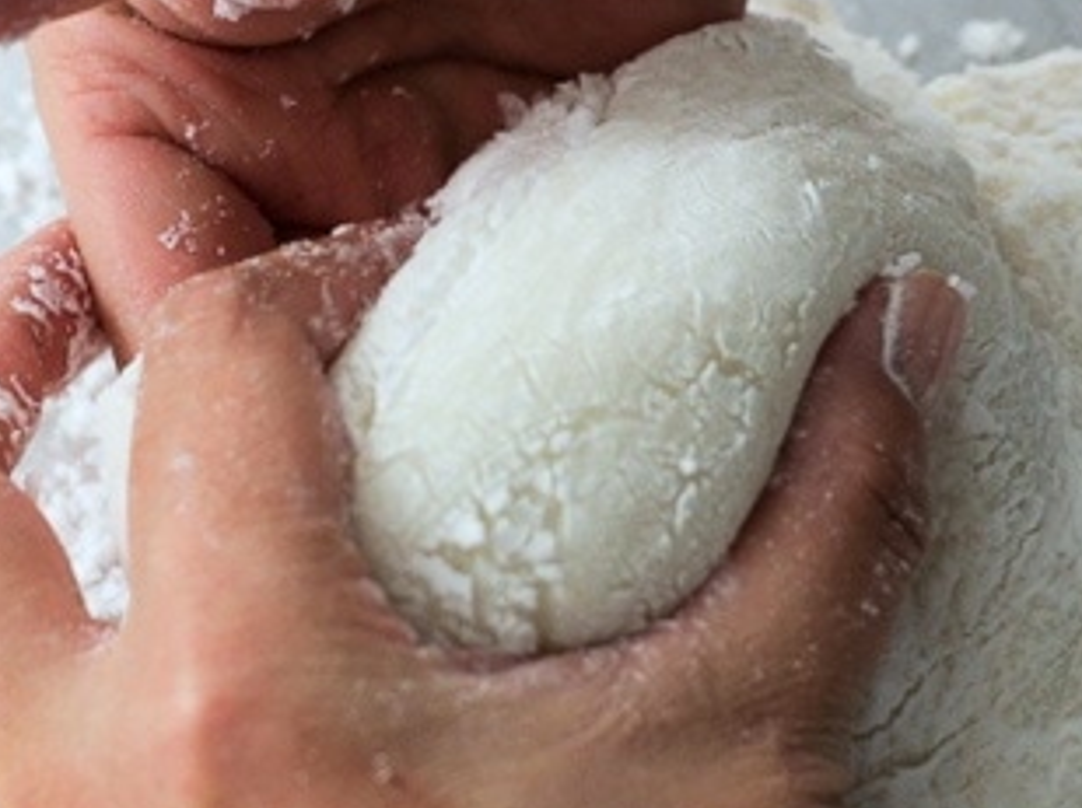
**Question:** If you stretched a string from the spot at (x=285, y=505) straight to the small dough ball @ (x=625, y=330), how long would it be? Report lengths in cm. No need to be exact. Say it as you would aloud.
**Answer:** Three centimetres

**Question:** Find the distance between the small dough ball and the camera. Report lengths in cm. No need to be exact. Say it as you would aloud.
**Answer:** Thirty-two centimetres

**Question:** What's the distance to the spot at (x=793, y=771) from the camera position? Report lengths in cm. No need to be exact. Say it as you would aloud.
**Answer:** Thirty-two centimetres

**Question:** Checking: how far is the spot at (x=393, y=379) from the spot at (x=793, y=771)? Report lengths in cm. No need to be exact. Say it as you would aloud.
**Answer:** Five centimetres

